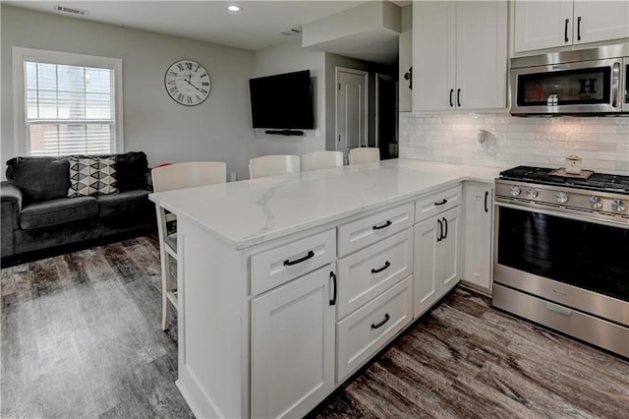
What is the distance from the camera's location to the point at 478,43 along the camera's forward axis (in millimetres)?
2900

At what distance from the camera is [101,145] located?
16.3 feet

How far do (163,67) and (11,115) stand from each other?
1955mm

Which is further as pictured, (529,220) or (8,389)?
(529,220)

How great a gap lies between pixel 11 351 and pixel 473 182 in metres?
3.21

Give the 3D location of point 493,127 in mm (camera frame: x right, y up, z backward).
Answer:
(1570, 718, -3275)

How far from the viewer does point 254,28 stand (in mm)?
5004

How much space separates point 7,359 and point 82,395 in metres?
0.66

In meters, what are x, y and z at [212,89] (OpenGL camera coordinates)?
(-1.62, 1.91, -5.95)

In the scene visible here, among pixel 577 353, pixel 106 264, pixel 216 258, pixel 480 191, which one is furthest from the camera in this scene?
pixel 106 264

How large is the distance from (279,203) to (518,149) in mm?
2351

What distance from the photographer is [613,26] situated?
228 centimetres

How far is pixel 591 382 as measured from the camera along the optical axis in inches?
77.2

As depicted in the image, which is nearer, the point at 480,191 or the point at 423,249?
the point at 423,249

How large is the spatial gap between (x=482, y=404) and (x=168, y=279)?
1.92 metres

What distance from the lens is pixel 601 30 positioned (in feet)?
7.62

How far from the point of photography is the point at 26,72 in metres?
4.33

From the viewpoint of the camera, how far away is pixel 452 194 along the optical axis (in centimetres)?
270

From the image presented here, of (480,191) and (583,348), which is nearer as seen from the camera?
(583,348)

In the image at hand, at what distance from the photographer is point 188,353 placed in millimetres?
1761

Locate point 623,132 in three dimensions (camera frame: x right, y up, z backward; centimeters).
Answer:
(213, 53, -258)

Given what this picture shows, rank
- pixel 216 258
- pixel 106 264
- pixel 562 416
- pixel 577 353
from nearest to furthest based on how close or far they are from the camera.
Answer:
pixel 216 258
pixel 562 416
pixel 577 353
pixel 106 264

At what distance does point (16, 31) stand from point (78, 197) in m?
1.99
